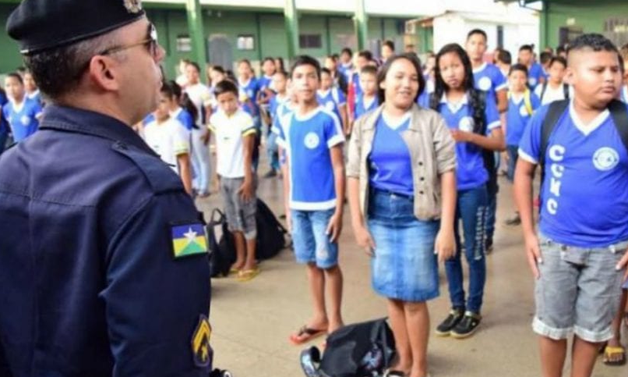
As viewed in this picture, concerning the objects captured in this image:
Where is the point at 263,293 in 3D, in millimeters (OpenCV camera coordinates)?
(-383, 802, 4512)

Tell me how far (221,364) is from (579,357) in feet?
6.47

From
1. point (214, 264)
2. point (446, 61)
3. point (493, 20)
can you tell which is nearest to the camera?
point (446, 61)

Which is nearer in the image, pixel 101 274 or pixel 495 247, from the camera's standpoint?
pixel 101 274

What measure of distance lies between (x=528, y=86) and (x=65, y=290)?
7316mm

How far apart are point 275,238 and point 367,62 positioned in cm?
290

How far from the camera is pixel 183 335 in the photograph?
1.08m

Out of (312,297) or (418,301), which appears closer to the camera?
(418,301)

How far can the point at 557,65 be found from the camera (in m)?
5.87

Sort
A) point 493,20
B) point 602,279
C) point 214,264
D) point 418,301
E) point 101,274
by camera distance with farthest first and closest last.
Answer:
point 493,20
point 214,264
point 418,301
point 602,279
point 101,274

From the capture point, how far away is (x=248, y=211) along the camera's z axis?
4.89 meters

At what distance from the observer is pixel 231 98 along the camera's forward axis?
16.6 ft

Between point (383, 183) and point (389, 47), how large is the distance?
562 centimetres

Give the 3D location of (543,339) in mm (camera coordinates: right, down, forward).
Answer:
(1024, 671, 2551)

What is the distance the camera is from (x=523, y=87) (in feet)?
19.9

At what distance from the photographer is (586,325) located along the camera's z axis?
242cm

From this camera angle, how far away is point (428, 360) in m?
3.30

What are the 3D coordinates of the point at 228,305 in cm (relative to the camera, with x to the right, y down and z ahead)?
(-62, 86, 433)

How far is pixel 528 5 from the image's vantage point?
18.0m

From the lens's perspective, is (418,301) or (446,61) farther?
(446,61)

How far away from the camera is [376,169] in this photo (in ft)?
9.67

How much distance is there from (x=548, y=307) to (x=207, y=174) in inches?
237

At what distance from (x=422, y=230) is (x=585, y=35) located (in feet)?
3.82
